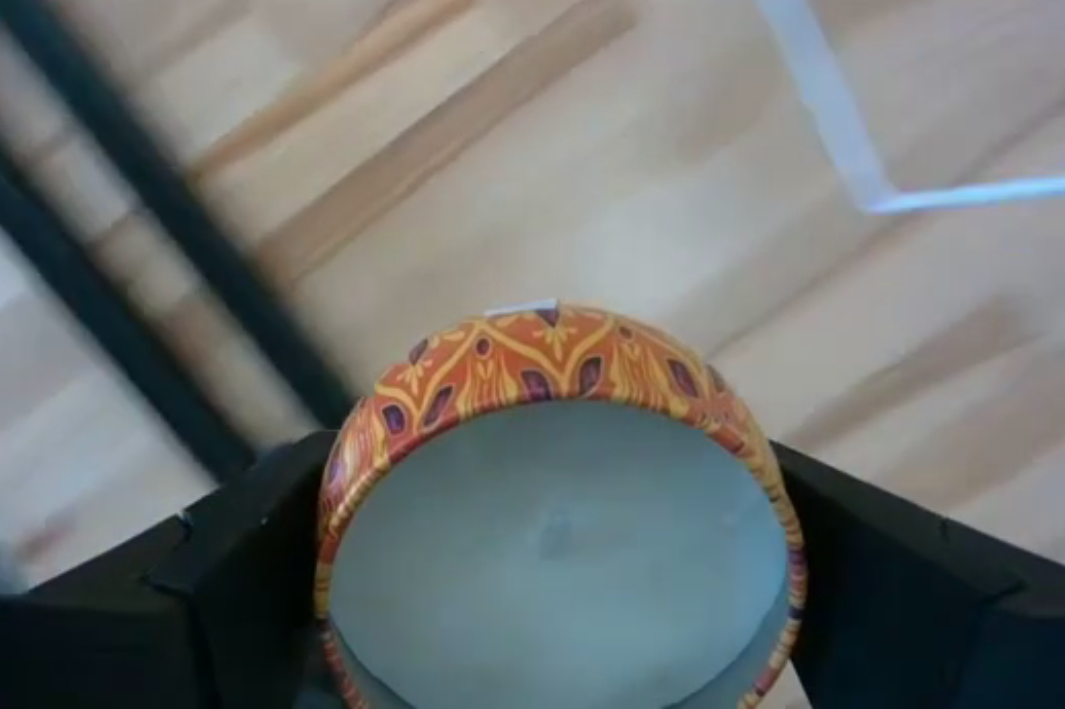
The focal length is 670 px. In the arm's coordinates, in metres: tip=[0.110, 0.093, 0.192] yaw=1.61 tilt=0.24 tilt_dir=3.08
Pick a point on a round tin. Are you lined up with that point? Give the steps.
Round tin: at (556, 523)
Going straight down, the gripper lands at: (540, 461)
Gap right in the picture ~ 0.000 m
Gap up in the picture ~ -0.002 m
Picture right, in the arm's axes = (cos(yaw), sin(yaw)) = (cos(1.61), sin(1.61)) = (-0.039, 0.999)
Picture up, in the arm's axes = (-sin(yaw), cos(yaw)) = (-0.999, -0.039)
Move = gap right * picture right + gap up * picture up = 0.000 * (-0.039, 0.999) + (-0.002) * (-0.999, -0.039) = (0.002, 0.000) m
Goal = tip + move = (0.110, 0.093) + (0.002, 0.000) = (0.112, 0.093) m
Distance to move = sqrt(0.002**2 + 0.000**2) = 0.002 m
Lined up (within 0.02 m)? 0.002 < 0.02, so yes
